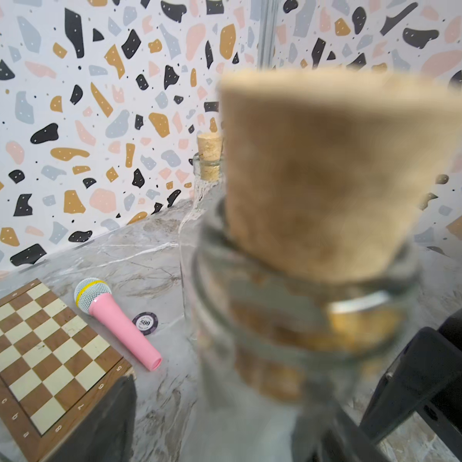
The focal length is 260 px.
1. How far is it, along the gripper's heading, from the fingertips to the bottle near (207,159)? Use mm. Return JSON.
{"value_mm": 165}
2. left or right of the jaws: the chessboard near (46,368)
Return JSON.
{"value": "left"}
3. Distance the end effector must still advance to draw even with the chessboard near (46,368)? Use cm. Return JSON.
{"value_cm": 15.3}
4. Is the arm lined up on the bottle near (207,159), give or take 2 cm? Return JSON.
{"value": false}
